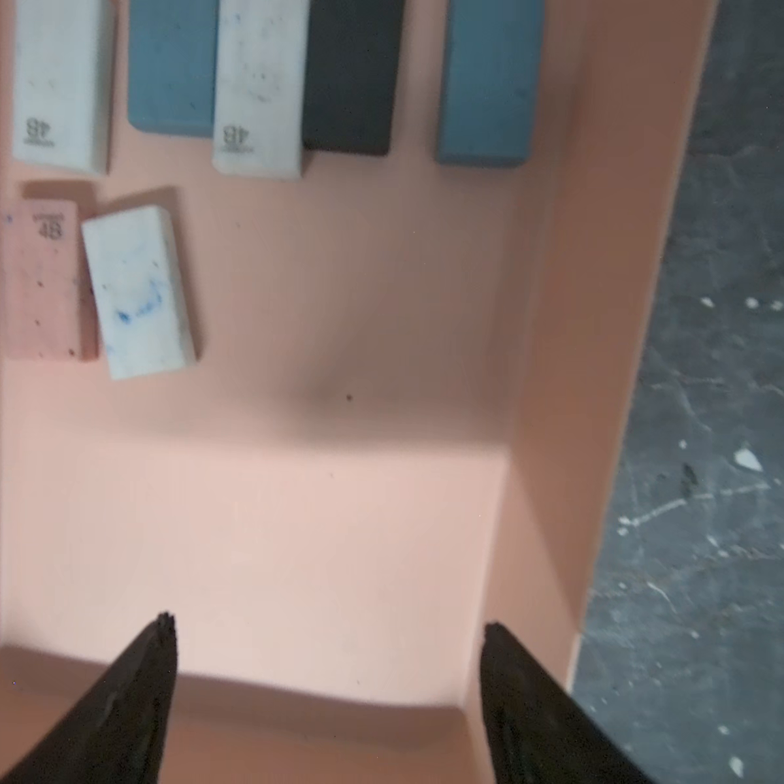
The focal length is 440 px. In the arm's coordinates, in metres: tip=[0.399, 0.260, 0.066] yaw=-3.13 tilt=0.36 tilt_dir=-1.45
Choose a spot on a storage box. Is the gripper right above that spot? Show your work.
Storage box: pixel (272, 516)
Going straight down, the gripper lands at: (344, 536)
Error right in the picture ≈ -0.024 m
Error up in the picture ≈ 0.006 m
Picture right, in the arm's axes = (cos(yaw), sin(yaw)) = (cos(-3.13), sin(-3.13)) = (-1.000, -0.012)
Picture up, in the arm's axes = (-sin(yaw), cos(yaw)) = (0.012, -1.000)
Move = error right × picture right + error up × picture up = -0.024 × (-1.000, -0.012) + 0.006 × (0.012, -1.000) = (0.024, -0.006) m
Target = tip + move = (0.399, 0.260) + (0.024, -0.006) = (0.423, 0.254) m
Distance to move = √(0.024² + (-0.006)²) = 0.025 m
Lined up (within 0.02 m)? 0.025 ≥ 0.02, so no
